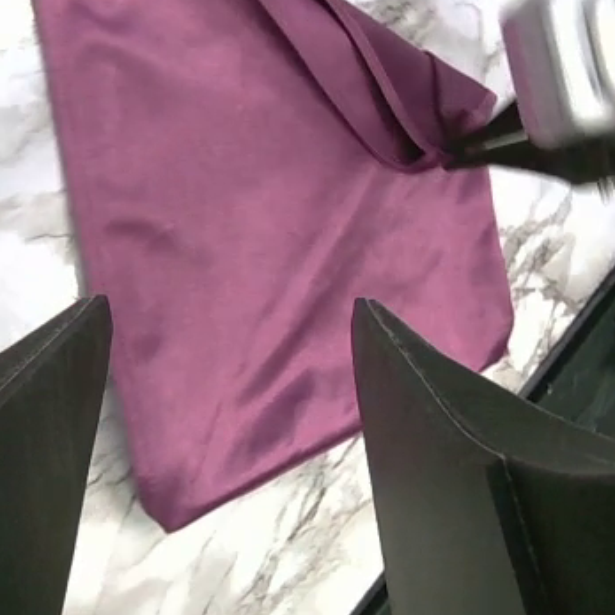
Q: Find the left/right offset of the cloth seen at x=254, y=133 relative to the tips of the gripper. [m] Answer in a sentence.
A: The left/right displacement of the cloth seen at x=254, y=133 relative to the tool tip is 0.006 m to the right.
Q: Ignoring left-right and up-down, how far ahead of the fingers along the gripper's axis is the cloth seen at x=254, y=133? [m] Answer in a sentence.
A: Looking down the gripper's axis, the fingertips are behind the cloth seen at x=254, y=133 by 0.150 m.
